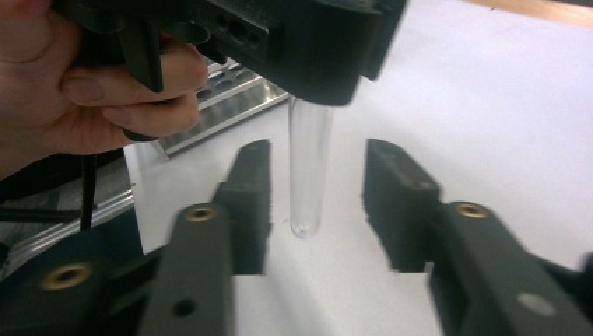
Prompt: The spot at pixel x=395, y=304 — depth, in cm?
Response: 17.3

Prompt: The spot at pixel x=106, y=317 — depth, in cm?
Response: 6.0

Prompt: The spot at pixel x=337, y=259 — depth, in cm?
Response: 19.8

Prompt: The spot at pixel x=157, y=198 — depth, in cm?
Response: 26.9

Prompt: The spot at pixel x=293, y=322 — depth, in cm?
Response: 17.6

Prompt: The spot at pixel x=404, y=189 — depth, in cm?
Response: 7.4

